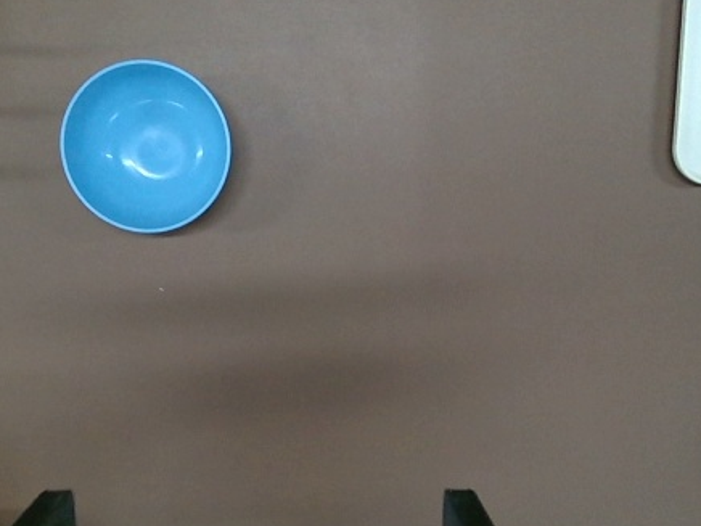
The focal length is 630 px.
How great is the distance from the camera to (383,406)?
1.937 ft

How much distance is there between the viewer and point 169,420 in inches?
22.63

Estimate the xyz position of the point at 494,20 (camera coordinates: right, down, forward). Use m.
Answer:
(0.122, -0.208, 0.543)

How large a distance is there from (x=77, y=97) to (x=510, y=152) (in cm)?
36.8

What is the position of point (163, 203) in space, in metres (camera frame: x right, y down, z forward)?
(-0.163, -0.052, 0.529)

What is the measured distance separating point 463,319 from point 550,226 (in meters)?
0.114

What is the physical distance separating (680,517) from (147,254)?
0.577 meters

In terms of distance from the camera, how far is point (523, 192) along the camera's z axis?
569 millimetres

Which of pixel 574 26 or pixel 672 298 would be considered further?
pixel 672 298

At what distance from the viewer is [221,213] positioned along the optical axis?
548mm

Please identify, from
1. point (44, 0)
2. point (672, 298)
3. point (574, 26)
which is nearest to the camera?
point (44, 0)

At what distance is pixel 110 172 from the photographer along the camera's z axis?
0.517 metres

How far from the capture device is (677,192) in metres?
0.581

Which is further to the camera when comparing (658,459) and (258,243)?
(658,459)

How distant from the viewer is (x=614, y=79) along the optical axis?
0.560 metres

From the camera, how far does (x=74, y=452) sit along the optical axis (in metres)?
0.572

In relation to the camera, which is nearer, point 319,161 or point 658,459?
point 319,161

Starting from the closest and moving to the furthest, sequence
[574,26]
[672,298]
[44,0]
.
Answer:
1. [44,0]
2. [574,26]
3. [672,298]

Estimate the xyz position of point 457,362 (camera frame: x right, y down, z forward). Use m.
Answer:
(0.098, 0.093, 0.589)

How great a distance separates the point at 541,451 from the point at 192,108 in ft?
1.486

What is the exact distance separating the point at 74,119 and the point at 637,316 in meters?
0.526

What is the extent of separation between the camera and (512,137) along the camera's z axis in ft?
1.838

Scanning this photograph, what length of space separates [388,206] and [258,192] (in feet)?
0.382
